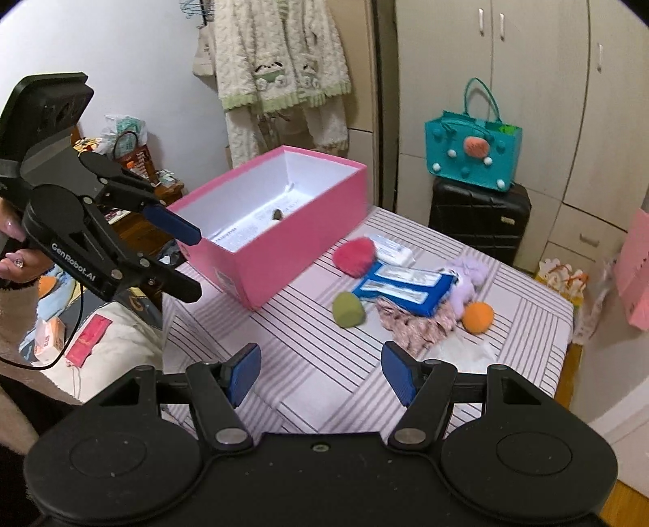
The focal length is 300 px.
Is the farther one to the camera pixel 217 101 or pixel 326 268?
pixel 217 101

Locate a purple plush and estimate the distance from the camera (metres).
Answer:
(466, 278), 0.369 metres

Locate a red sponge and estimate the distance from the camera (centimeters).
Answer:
[354, 251], 42.6 centimeters

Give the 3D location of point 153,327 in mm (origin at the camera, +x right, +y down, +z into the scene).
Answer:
(-570, 162, 918)

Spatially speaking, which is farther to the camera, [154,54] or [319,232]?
[154,54]

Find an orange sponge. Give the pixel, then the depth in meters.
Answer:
(479, 318), 0.332 meters

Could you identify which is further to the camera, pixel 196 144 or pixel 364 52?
pixel 196 144

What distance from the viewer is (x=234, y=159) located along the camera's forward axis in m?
1.072

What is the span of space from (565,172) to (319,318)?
1.020m

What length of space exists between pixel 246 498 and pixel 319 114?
4.559ft

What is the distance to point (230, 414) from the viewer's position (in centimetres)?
7.0

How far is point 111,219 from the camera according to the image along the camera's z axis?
94.5cm

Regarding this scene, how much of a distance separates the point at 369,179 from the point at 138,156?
1.106 meters

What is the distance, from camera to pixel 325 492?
0.148 feet

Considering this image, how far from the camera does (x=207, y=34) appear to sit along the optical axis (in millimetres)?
970

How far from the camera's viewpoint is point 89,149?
2.787 ft

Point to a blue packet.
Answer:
(405, 288)

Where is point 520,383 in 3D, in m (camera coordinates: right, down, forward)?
(0.063, 0.032, 0.076)

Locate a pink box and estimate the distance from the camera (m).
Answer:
(283, 259), 0.406 m

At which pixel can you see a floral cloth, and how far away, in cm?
(410,324), 33.1 cm

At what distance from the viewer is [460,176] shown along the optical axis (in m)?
0.861

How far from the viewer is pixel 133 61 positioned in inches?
36.06

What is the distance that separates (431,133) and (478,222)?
0.325 m
